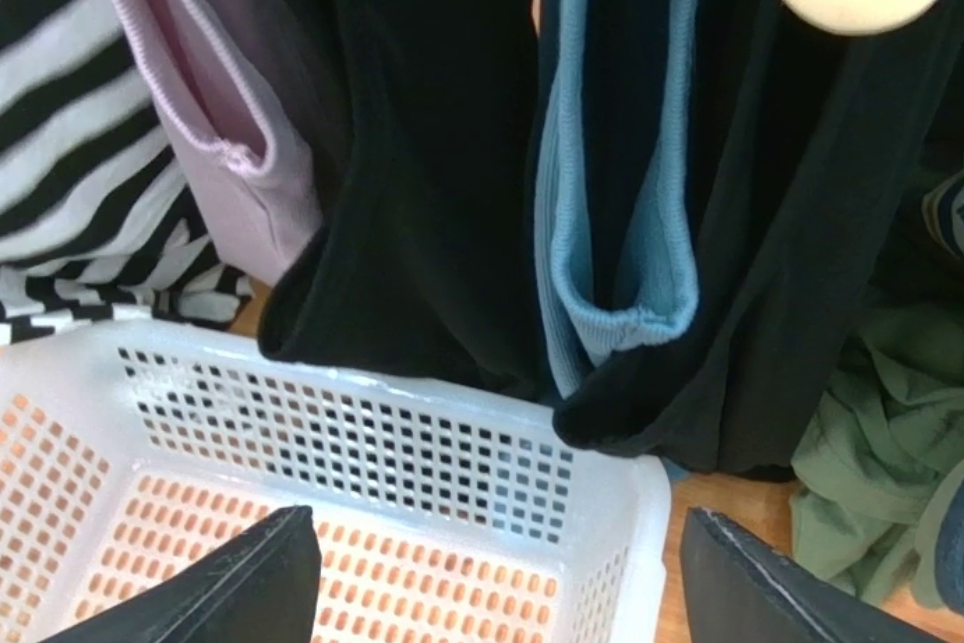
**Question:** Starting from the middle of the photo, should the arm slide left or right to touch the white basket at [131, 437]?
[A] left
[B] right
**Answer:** A

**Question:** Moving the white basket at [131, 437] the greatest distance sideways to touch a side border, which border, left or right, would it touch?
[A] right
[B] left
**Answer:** A

